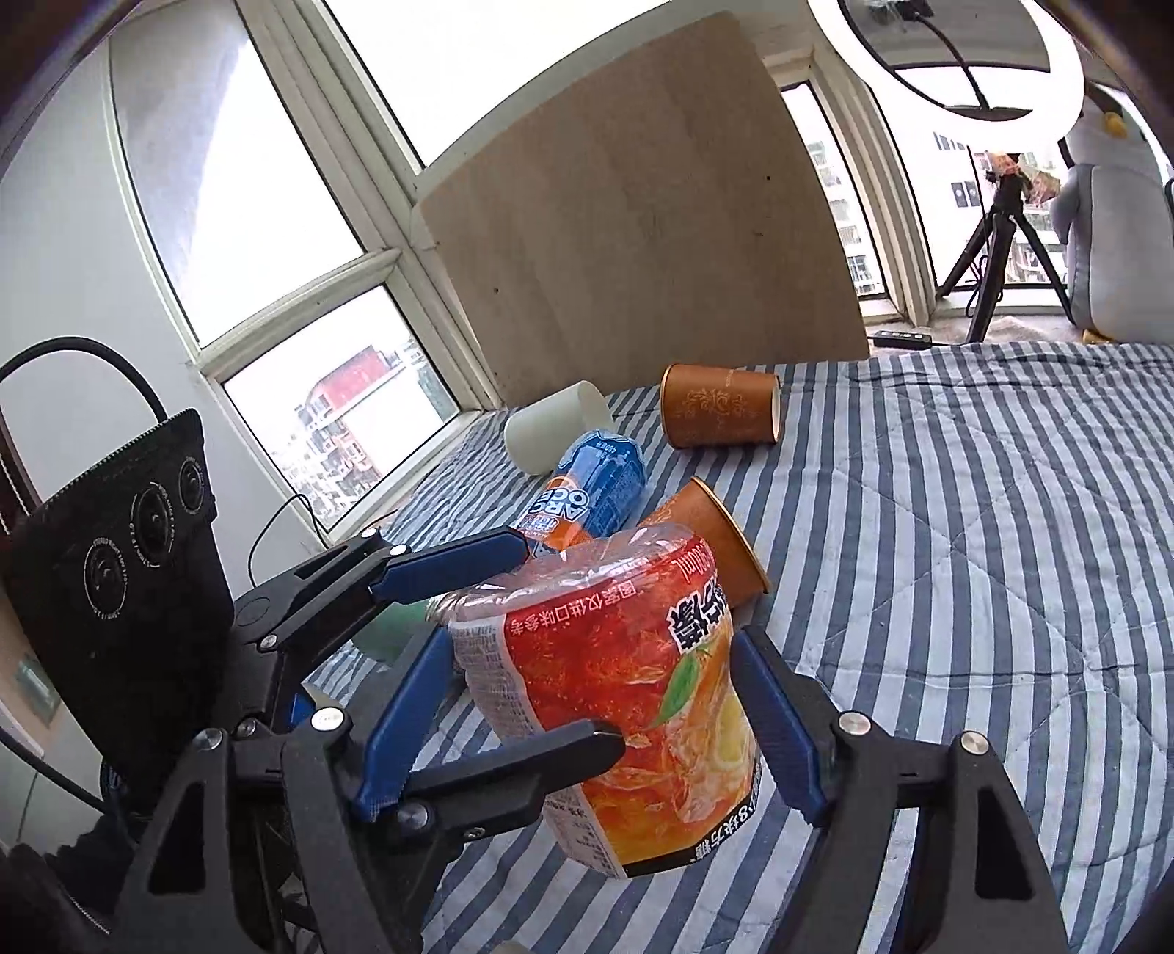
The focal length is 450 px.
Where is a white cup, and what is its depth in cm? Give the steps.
Pixel: (551, 434)
Endpoints: (508, 453), (608, 406)
Size in pixels = sqrt((608 - 508)^2 + (453 - 406)^2) = 110 px
True size ≈ 11.3 cm
Depth = focal length * true size / size in pixels = 450 * 11.3 / 110 = 46.2 cm
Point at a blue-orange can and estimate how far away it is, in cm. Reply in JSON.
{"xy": [588, 500], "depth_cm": 29.4}
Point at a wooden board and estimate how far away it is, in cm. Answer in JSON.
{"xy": [639, 243], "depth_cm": 45.3}
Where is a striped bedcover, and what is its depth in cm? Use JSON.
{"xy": [954, 551], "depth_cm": 17.9}
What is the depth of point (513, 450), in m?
0.46
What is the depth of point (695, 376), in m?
0.33
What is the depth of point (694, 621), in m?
0.10
